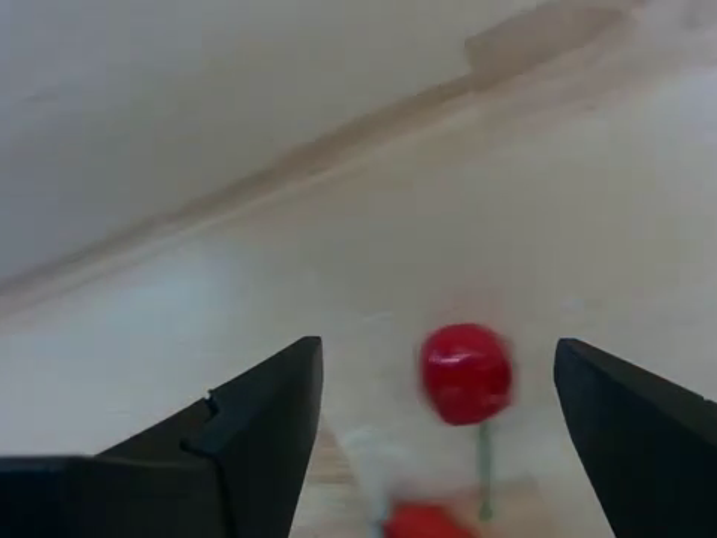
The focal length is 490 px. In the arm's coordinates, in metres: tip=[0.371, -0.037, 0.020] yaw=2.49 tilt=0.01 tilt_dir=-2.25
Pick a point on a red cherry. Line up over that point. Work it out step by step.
Red cherry: at (466, 371)
Spot straight below the gripper: (436, 325)
Offset right in the picture ≈ 0.007 m
Offset up in the picture ≈ -0.010 m
Picture right, in the arm's axes = (cos(yaw), sin(yaw)) = (cos(2.49), sin(2.49)) = (-0.795, 0.606)
Picture up, in the arm's axes = (-sin(yaw), cos(yaw)) = (-0.606, -0.795)
Move = offset right × picture right + offset up × picture up = 0.007 × (-0.795, 0.606) + (-0.010) × (-0.606, -0.795) = (0.000, 0.012) m
New position = tip + move = (0.371, -0.037) + (0.000, 0.012) = (0.371, -0.025) m
Length of the move = √(0.000² + 0.012²) = 0.012 m
Lined up already (within 0.02 m)? 0.012 < 0.02, so yes
